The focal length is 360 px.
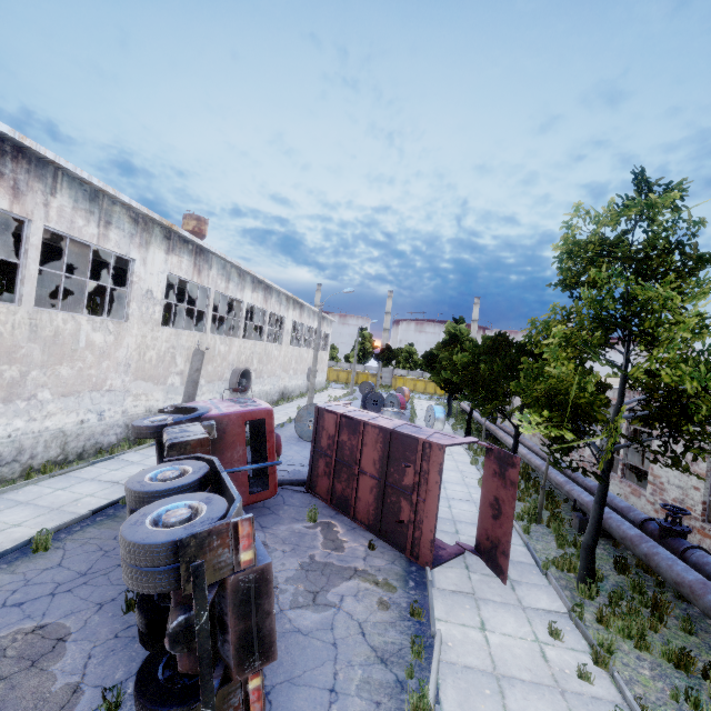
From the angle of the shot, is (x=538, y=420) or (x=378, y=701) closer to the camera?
(x=378, y=701)

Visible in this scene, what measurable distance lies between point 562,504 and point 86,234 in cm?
2085

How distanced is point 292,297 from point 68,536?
26.1m

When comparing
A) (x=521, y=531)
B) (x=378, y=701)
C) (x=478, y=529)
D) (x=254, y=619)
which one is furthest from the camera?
(x=521, y=531)

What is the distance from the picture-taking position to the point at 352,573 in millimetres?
8289

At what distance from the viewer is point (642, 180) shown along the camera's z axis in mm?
8578

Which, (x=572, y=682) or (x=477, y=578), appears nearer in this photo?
(x=572, y=682)

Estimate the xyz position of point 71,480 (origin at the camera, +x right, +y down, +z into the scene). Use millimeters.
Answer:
(-9207, 4054, 11531)

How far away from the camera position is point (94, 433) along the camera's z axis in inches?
543

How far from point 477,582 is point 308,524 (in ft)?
15.5

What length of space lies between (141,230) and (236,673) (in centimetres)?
1583

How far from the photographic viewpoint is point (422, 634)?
21.9 ft

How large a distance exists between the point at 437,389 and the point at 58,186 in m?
57.4

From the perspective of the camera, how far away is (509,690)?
5695 mm

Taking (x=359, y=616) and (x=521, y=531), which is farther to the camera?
(x=521, y=531)

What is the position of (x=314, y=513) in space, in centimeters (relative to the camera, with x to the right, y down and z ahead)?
(-124, 483, 1084)

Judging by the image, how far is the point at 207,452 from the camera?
7324 millimetres

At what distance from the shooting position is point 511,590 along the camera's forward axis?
8.36 metres

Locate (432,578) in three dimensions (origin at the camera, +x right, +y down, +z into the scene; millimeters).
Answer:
(1839, 5306, 8469)

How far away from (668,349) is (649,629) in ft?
19.5

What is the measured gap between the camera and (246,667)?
4.56m

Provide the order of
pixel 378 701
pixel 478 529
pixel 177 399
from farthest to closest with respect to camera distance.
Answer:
pixel 177 399
pixel 478 529
pixel 378 701

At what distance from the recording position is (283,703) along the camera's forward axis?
16.6ft
